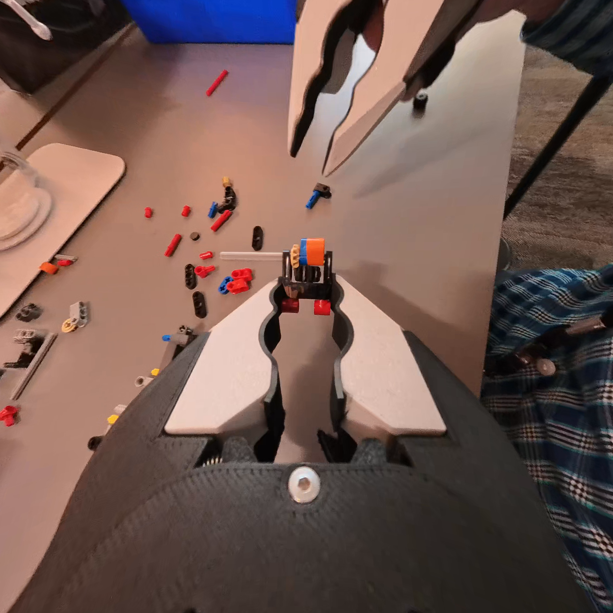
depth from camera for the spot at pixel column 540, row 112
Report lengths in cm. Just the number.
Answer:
115.5
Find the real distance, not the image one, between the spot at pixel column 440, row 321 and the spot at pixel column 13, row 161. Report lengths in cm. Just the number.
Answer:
47.6
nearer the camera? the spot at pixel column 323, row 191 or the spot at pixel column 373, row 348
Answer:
spot at pixel column 373, row 348
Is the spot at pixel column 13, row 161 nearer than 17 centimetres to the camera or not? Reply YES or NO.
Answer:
NO
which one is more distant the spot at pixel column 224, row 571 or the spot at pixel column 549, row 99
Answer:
spot at pixel column 549, row 99
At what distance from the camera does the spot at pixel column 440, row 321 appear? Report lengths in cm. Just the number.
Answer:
16.9
